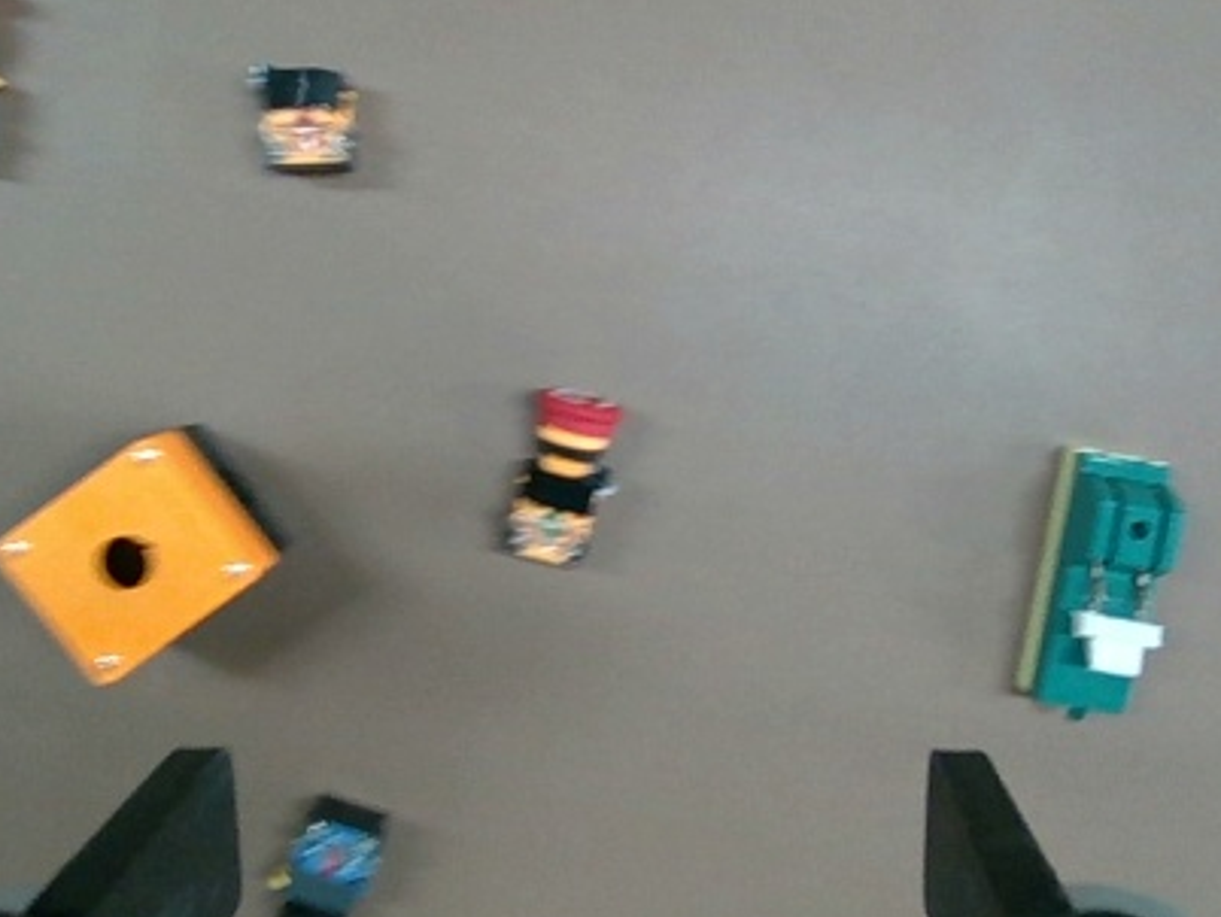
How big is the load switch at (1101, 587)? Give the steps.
True size ≈ 12.2 cm
Endpoints: (1075, 714), (1130, 456)
Size in the image = √((1130 − 1075)² + (714 − 456)²) = 264 px
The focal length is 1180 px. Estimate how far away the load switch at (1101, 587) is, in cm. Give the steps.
Distance = focal length × true size ÷ size in the image = 1180 × 12.2 ÷ 264 = 54.5 cm
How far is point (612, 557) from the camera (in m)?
0.546
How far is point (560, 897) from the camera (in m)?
0.556
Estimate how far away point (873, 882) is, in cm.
56.9
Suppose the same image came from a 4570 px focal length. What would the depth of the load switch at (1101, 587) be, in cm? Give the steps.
Distance = focal length × true size ÷ size in the image = 4570 × 12.2 ÷ 264 = 211.2 cm
